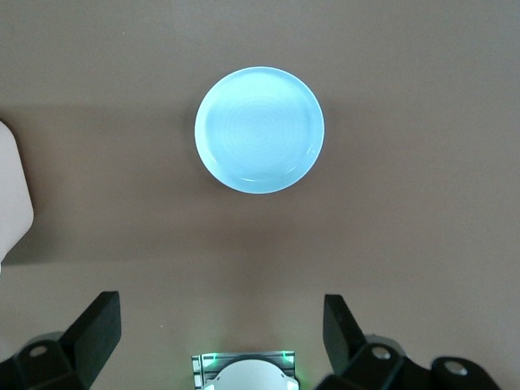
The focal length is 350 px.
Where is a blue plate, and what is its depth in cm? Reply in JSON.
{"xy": [259, 125], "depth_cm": 50.4}
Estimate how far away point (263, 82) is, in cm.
48.2
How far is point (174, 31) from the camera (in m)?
0.460
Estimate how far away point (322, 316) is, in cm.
63.4
